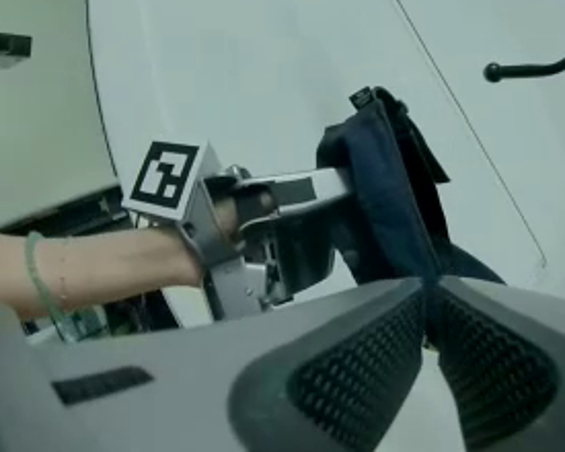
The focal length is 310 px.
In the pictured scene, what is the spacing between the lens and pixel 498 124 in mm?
844

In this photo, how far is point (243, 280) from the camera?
0.26m

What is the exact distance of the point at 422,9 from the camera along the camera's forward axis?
76.2 centimetres

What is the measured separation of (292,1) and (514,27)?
3.635 ft

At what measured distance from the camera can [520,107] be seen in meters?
0.90

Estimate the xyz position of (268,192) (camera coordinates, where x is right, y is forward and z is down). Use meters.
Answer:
(-0.011, 0.254, -0.026)

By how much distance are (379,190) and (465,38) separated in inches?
40.73

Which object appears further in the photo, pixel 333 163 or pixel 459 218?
pixel 459 218

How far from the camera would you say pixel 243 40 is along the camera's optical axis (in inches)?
24.23

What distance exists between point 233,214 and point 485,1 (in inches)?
55.46

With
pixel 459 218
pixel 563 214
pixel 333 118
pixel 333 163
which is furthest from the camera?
pixel 563 214

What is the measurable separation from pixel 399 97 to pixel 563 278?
985 mm

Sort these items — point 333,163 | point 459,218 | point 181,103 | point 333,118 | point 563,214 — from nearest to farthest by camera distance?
point 333,163, point 181,103, point 333,118, point 459,218, point 563,214

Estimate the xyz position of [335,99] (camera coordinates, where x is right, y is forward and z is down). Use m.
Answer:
(0.108, 0.676, -0.285)

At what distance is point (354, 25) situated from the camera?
27.14 inches

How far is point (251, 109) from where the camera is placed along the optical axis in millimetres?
625

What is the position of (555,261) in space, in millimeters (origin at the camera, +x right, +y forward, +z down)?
(980, 894, 212)

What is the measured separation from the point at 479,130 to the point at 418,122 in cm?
27.0

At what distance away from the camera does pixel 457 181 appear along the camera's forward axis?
76.9 cm

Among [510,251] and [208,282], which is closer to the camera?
[208,282]

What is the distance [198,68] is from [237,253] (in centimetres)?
48.3

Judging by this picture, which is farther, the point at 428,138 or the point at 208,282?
the point at 428,138

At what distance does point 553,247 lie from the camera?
0.90 meters
